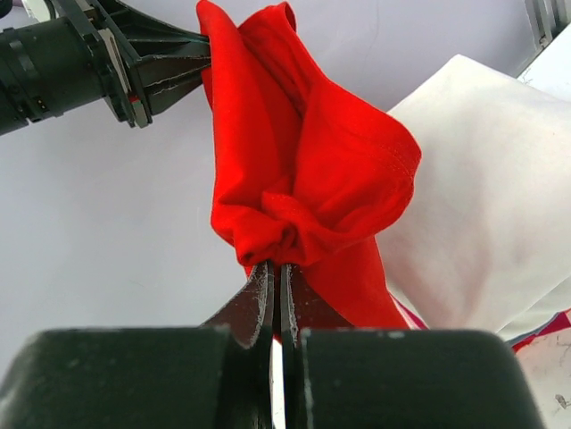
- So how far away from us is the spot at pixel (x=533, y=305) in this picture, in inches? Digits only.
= 9.6
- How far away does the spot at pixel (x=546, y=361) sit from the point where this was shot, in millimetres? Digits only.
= 318
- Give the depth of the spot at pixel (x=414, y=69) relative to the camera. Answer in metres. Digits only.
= 0.490
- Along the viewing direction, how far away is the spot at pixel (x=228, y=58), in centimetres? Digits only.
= 21.2
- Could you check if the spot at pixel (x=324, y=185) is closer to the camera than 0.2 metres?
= yep
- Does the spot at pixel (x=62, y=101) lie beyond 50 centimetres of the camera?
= nope
